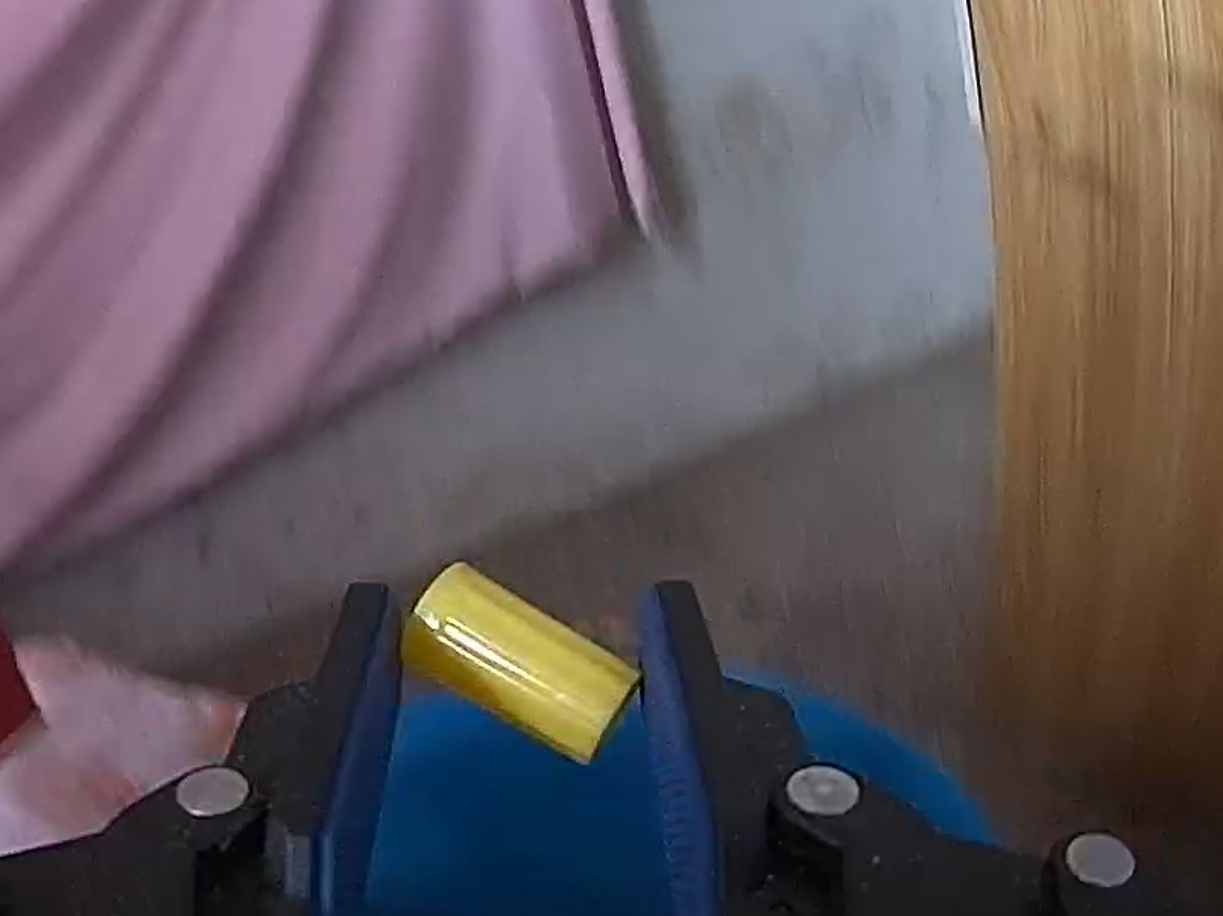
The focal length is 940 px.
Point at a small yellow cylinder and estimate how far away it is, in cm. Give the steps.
Location: (489, 647)
Opposite edges: (416, 604), (610, 724)
Size in pixels = sqrt((610 - 416)^2 + (724 - 604)^2) = 228 px
Real size: about 2.8 cm
Depth = focal length * real size / size in pixels = 940 * 2.8 / 228 = 11.5 cm
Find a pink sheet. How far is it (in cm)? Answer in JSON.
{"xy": [134, 78], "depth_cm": 95.8}
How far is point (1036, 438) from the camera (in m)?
0.659
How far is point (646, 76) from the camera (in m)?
1.255
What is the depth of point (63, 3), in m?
0.889
